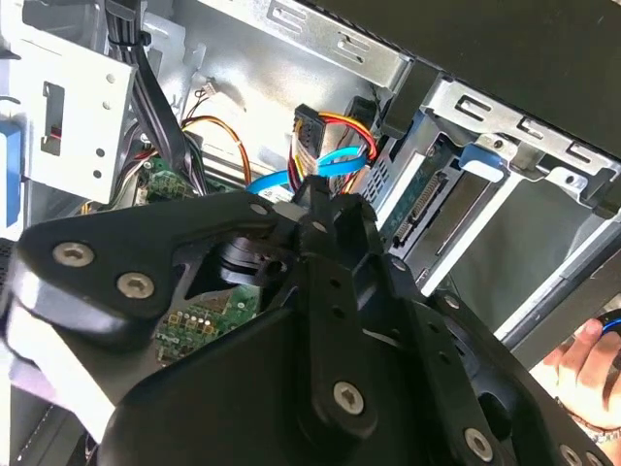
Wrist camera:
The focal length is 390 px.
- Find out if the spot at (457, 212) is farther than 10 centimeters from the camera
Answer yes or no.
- Yes.
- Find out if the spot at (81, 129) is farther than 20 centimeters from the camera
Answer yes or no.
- No.
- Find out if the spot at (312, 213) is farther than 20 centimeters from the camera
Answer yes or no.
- No.
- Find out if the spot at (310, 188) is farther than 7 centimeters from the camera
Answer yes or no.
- Yes.
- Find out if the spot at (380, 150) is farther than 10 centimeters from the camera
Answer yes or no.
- Yes.
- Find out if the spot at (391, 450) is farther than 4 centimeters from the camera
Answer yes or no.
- Yes.
